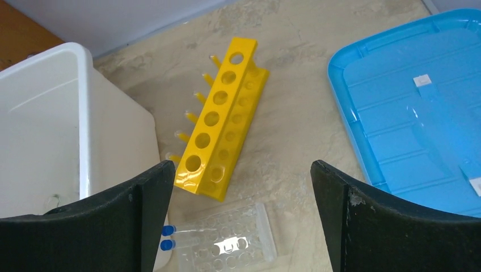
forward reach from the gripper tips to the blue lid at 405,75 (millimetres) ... 216
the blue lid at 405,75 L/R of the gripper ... right
